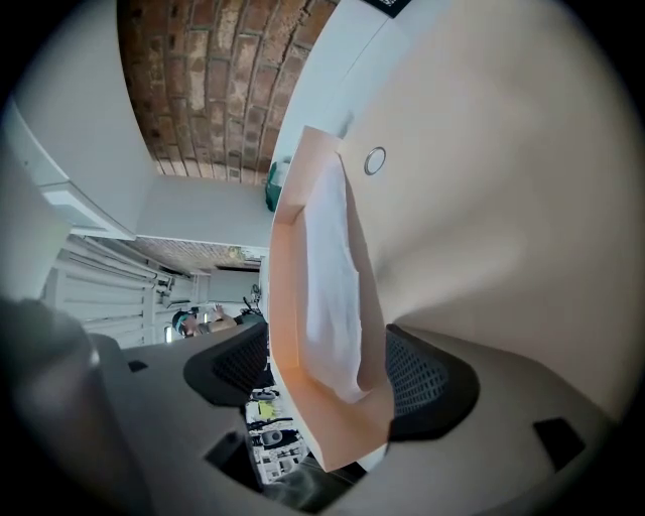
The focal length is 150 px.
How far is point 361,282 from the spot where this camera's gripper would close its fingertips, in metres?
0.057

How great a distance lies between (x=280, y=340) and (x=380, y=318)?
7.47 inches

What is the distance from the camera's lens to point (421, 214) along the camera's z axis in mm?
88

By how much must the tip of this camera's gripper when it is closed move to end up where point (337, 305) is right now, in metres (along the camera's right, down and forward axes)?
(0.022, 0.004, 0.057)

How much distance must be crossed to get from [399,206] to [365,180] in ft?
0.178

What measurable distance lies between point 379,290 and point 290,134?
0.418 metres

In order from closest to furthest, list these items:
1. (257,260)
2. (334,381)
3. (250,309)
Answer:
(334,381) → (250,309) → (257,260)

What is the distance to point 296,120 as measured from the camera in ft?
0.952

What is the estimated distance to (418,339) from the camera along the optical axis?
64 mm

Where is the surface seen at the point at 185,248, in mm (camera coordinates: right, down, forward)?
(-1475, -63, 1307)

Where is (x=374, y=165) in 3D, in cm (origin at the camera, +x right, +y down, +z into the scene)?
(4.8, -8.4, 12.9)

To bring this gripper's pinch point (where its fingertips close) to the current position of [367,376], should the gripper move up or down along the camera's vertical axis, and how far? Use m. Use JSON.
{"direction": "down", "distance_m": 0.056}

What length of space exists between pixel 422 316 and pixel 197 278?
3.503 metres

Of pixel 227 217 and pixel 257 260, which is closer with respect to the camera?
pixel 227 217

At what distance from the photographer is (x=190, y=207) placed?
39.2 centimetres

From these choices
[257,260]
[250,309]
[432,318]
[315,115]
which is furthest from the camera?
[257,260]

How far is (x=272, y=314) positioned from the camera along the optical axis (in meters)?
0.232

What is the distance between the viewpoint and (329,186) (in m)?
0.202

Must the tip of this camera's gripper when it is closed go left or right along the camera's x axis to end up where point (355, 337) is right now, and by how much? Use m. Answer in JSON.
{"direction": "right", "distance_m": 0.036}

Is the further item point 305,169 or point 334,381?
point 305,169

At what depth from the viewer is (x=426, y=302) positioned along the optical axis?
3.15 inches

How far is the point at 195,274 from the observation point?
246.9 centimetres

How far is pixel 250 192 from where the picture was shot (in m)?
0.498

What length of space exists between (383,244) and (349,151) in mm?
131

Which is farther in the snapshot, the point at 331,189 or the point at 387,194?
the point at 331,189

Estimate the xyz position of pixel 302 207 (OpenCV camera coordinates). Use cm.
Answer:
(-4.0, -9.3, 29.0)

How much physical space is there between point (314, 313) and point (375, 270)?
12.7 centimetres
